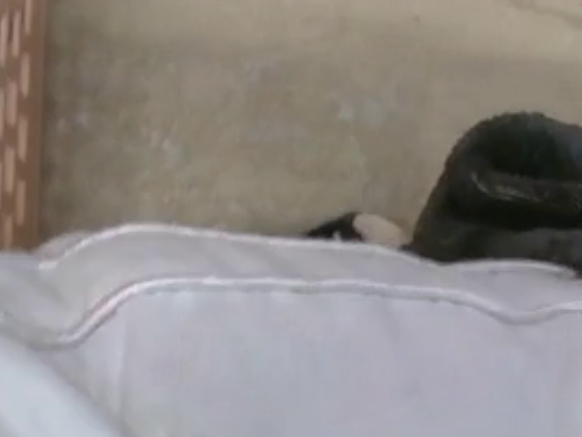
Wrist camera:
How far off is pixel column 20, row 29 from whoever took this picture?
=> around 12.9 in
Camera-to-pixel column 91, row 91 range?
=> around 14.0 in
Which of pixel column 275, row 197 and pixel column 135, row 407 is at the front, depth-wise?
=> pixel column 135, row 407
